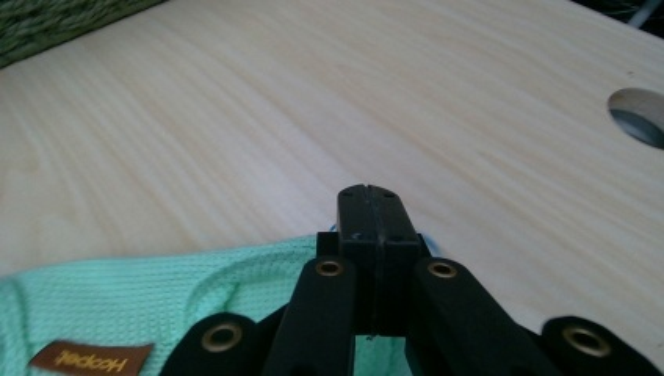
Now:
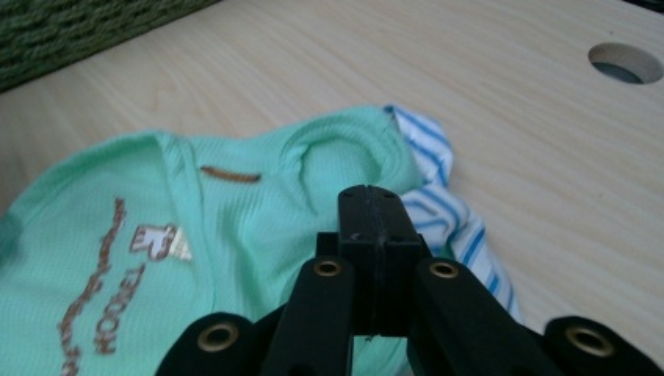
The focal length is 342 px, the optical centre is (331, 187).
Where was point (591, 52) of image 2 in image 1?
[609, 101]
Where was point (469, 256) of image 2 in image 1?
out of view
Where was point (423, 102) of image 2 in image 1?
[402, 185]
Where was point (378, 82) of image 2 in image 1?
[338, 151]
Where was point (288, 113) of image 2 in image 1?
[207, 209]
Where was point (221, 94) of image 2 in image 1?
[108, 176]
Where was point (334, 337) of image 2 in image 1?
on the gripper
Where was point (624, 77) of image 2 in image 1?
[650, 135]
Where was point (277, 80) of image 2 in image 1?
[194, 150]
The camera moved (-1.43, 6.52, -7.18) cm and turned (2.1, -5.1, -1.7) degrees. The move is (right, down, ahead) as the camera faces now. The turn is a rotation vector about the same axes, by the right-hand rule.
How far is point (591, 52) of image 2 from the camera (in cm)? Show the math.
Match in image 1: (609, 101)
Lens distortion: small
With the camera's turn undone = (609, 101) rotated by (-2.1, 5.1, 1.7) degrees = (663, 117)
Parallax in x = 663 - 591 = 72 px
Pixels from centre = 663 - 331 = 332 px
Depth = (focal length * move right - pixels from centre * move ahead) / parallax = (342 * (-1.43) - 332 * (-7.18)) / 72 = (-489.06 - (-2383.76)) / 72 = 1894.7 / 72 = 26.3 cm
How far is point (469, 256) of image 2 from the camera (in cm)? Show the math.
Match in image 1: out of view, so can't triangulate
Estimated depth: about 15.2 cm
